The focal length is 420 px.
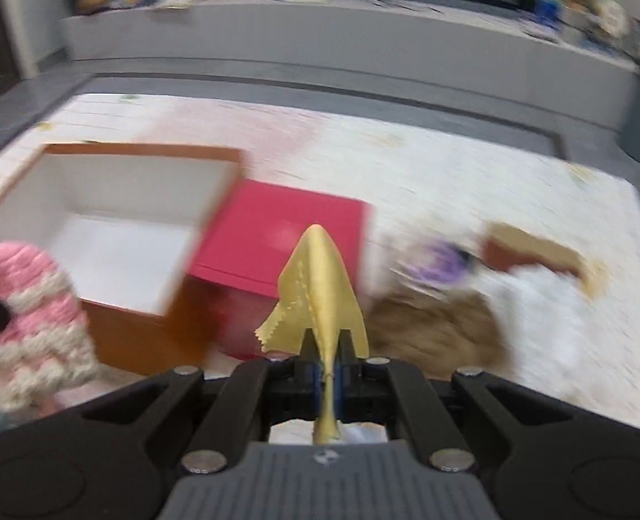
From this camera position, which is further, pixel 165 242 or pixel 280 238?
pixel 165 242

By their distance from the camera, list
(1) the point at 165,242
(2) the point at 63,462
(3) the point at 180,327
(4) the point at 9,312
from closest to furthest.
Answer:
(2) the point at 63,462 → (4) the point at 9,312 → (3) the point at 180,327 → (1) the point at 165,242

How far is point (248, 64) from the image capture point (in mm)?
1839

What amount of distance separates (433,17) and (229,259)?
157.3cm

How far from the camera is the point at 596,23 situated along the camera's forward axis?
127.2cm

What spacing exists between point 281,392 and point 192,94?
1798mm

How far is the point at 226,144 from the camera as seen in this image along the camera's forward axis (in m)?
0.628

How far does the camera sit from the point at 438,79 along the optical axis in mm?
1614

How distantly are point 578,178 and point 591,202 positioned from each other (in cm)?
5.8

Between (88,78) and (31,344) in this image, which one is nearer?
(31,344)

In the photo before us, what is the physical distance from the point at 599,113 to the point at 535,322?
164.1cm

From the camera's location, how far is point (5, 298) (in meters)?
0.187

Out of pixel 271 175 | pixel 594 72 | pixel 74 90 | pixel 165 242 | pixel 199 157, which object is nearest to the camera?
pixel 199 157

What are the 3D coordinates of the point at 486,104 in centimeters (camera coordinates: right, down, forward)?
(67.6, -63.0, 154.2)

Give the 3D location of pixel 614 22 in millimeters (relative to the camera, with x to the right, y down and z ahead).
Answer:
(1234, -979, 1236)

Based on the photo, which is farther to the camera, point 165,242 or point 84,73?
point 84,73

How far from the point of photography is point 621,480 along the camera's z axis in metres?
0.044

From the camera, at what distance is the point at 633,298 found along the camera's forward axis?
15.90 inches

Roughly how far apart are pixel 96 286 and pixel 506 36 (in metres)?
1.626

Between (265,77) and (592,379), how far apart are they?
1733 mm

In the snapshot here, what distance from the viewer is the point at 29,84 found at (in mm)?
1983

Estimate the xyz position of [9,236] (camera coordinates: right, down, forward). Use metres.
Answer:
(-0.387, -0.024, 0.422)

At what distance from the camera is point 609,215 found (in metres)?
0.503
